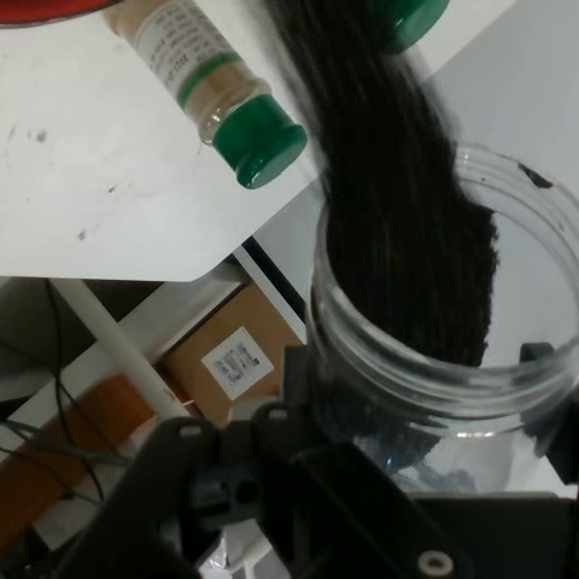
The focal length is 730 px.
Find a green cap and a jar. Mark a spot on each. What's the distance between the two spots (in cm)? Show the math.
Green cap: pixel (257, 139), depth: about 29.8 cm
Jar: pixel (239, 120), depth: about 30.0 cm
Offset across the image: about 1.1 cm
Depth offset = 30.0 - 29.8 = 0.2 cm
Straight-line distance = sqrt(offset across the image^2 + depth offset^2) = sqrt(1.1^2 + 0.2^2) = 1.1 cm
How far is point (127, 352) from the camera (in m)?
1.097
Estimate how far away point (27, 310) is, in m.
1.310
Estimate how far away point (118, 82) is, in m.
0.375
